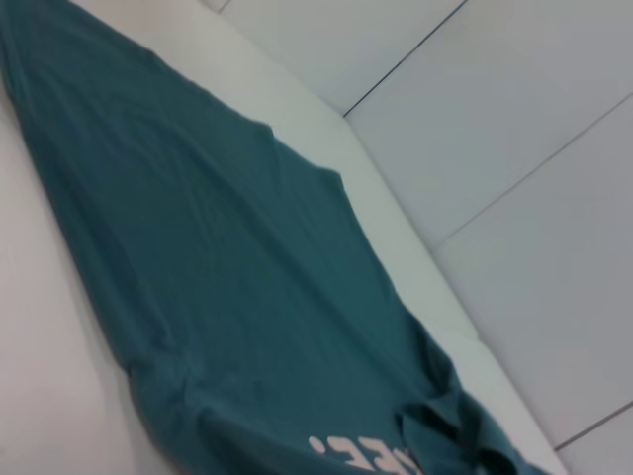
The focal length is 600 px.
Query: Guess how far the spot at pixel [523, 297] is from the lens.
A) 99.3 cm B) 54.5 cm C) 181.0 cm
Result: A)
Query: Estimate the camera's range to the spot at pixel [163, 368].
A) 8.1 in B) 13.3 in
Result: B)
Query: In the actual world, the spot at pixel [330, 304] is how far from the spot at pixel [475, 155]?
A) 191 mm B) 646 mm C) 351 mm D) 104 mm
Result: B)
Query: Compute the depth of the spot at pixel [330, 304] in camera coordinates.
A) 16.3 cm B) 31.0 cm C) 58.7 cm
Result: C)
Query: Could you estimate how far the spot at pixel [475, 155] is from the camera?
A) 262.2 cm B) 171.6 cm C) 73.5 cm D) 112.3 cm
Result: D)
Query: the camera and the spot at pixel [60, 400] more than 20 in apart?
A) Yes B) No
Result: B)
